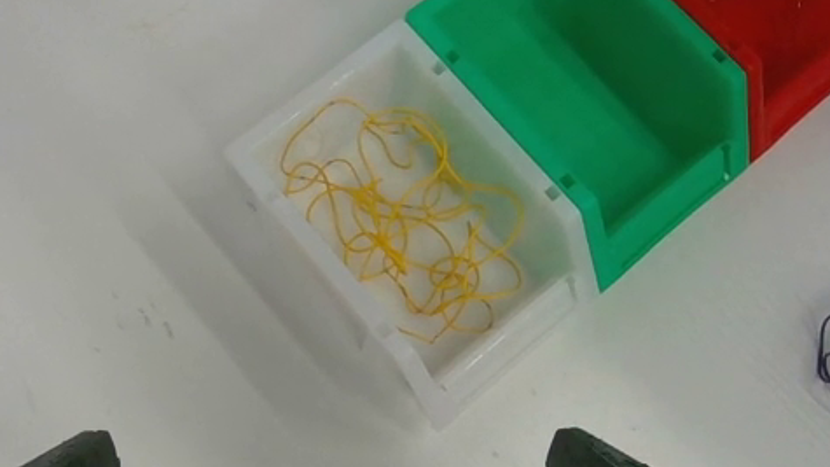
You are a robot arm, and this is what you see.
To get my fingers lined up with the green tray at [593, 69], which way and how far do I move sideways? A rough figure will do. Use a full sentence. To be in line with the green tray, the fingertips should slide 6 in right.
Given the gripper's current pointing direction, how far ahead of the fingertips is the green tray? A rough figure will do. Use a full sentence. The along-axis distance from the fingertips to the green tray works out to 14 in.
